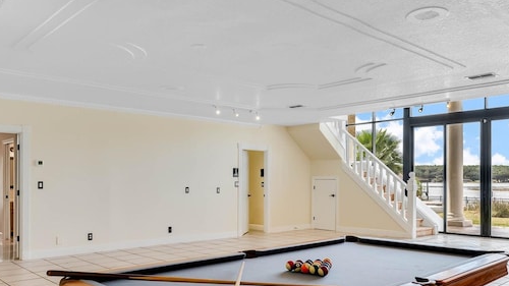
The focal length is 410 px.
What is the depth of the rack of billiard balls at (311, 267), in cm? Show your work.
Edge pixels: (285, 269), (332, 266)
True size ≈ 29.0 cm
Size in pixels = sqrt((332 - 285)^2 + (269 - 266)^2) = 47 px
Distance = focal length * true size / size in pixels = 410 * 29.0 / 47 = 253.0 cm
